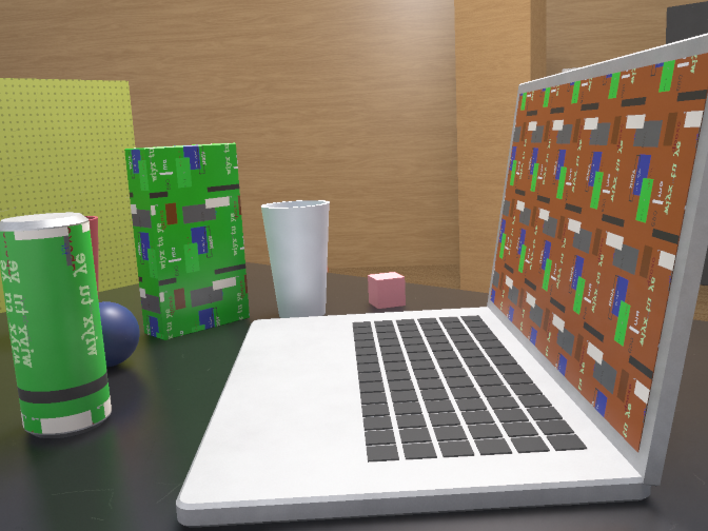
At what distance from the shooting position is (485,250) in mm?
2676

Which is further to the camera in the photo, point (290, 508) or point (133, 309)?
point (133, 309)

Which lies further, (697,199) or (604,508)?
(604,508)

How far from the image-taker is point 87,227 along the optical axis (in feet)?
1.404

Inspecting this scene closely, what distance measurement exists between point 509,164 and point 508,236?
0.067m

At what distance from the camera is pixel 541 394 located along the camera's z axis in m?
0.427

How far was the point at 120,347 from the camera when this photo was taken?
542mm

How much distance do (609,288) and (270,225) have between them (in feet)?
1.178

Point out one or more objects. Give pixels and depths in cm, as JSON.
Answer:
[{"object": "laptop", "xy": [518, 362], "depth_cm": 48.6}, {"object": "cup", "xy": [298, 255], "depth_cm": 65.7}, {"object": "box", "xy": [188, 237], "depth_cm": 63.3}, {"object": "can", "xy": [54, 322], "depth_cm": 41.1}]

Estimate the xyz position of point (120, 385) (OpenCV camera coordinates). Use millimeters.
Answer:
(-173, 89, 516)

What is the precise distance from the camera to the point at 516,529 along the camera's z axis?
30.7 cm

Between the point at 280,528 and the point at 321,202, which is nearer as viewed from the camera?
the point at 280,528

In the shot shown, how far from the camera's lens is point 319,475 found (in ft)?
1.111

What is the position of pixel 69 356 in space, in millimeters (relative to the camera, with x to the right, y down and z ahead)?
(-171, 55, 417)

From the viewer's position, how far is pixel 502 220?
61.7 centimetres

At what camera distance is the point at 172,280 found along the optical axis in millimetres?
626

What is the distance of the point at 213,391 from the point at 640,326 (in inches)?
11.44

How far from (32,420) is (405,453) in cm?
23.2
